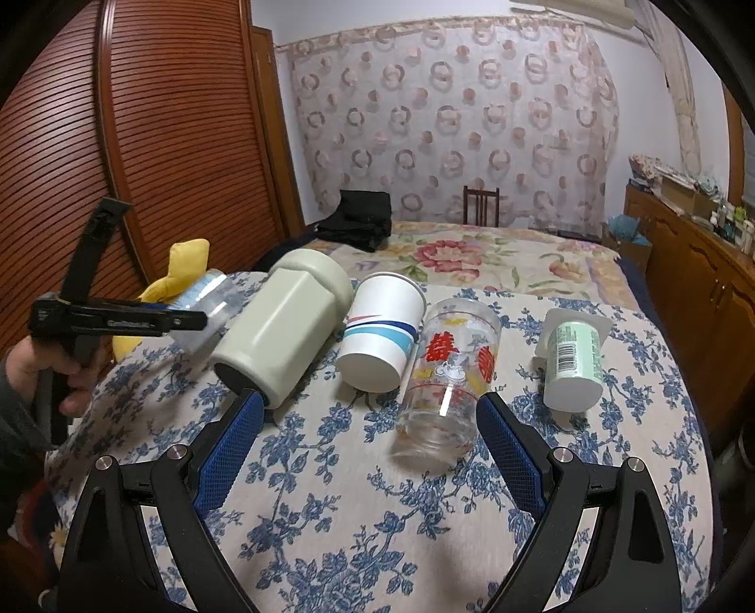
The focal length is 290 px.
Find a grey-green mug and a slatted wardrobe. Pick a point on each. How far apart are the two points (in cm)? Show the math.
Grey-green mug: pixel (282, 325), depth ≈ 21.7 cm
Slatted wardrobe: pixel (156, 156), depth ≈ 63.3 cm
Difference across the image ≈ 79.1 cm
Depth difference = 63.3 - 21.7 = 41.6 cm
Distance = sqrt(difference across the image^2 + depth difference^2) = sqrt(79.1^2 + 41.6^2) = 89.4 cm
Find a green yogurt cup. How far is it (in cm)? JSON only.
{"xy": [573, 363], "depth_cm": 16.5}
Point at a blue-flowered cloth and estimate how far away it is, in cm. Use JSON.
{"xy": [358, 518], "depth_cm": 14.6}
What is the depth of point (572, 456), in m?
0.06
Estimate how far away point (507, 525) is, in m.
0.12
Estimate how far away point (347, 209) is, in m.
1.23
